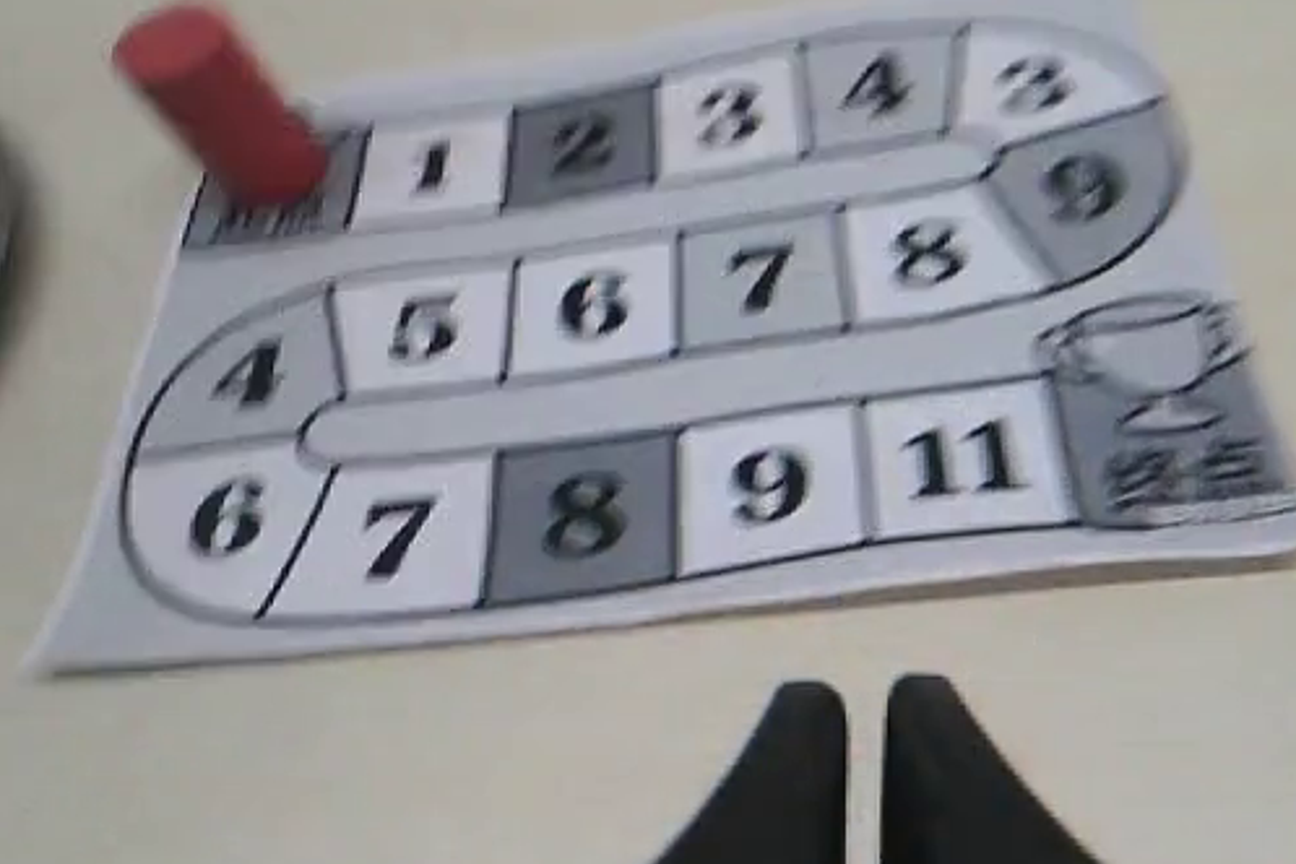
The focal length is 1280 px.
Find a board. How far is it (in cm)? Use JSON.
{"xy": [698, 321], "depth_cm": 34.1}
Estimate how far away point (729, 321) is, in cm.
34.0
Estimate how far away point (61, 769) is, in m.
0.292
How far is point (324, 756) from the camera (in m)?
0.285
